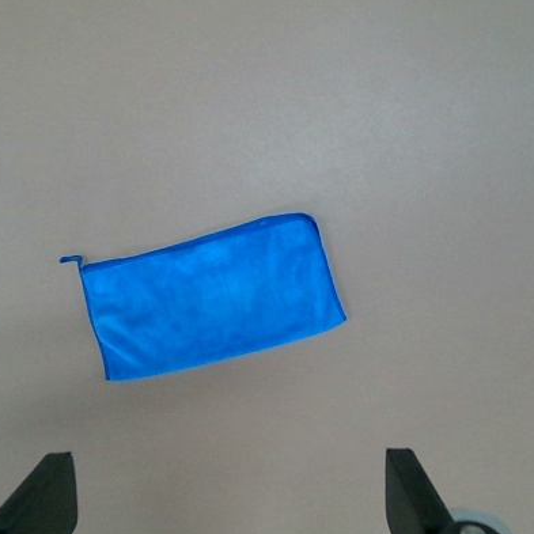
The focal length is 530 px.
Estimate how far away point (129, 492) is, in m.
0.661
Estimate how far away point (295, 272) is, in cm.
63.2
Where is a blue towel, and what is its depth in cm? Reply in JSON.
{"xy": [249, 287], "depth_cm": 63.4}
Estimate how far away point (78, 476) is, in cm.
65.7
